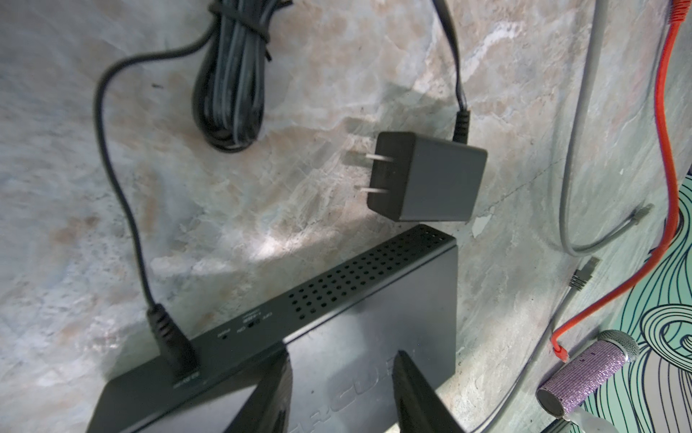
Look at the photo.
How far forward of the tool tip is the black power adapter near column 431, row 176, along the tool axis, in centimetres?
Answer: Around 3.9 centimetres forward.
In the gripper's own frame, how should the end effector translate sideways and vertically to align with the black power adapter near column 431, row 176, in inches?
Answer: Move the gripper 1.6 inches to the right and 2.3 inches up.
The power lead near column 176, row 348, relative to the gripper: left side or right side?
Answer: left
